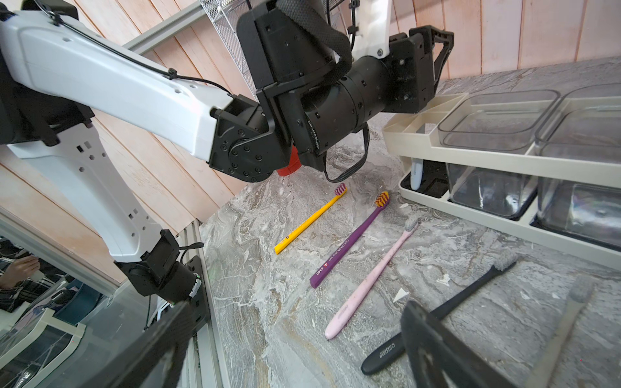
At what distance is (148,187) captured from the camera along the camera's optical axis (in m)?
0.645

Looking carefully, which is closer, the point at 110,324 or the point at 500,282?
the point at 500,282

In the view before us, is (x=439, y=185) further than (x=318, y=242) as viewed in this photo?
No

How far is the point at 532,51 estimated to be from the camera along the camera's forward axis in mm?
431

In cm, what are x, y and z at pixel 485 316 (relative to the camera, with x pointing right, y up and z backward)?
(17.5, -10.8, -20.1)

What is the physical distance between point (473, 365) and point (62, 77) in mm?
328

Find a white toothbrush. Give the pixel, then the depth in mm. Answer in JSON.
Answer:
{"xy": [416, 175], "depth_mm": 319}

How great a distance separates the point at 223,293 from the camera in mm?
407

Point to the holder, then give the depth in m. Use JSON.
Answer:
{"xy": [470, 157], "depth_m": 0.219}

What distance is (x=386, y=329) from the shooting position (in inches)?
9.23

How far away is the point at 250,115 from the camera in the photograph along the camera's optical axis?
20.9 centimetres

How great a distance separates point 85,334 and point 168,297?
380 millimetres

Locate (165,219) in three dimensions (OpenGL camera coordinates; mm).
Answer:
(-422, -83, -692)

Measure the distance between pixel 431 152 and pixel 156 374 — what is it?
28.8 cm

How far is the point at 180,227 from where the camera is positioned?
72.0 cm

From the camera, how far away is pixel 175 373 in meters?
0.083

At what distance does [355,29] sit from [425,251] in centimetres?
24.8

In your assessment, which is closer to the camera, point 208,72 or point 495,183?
point 495,183

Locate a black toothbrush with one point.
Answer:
(437, 315)

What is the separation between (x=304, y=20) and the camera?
0.509 feet
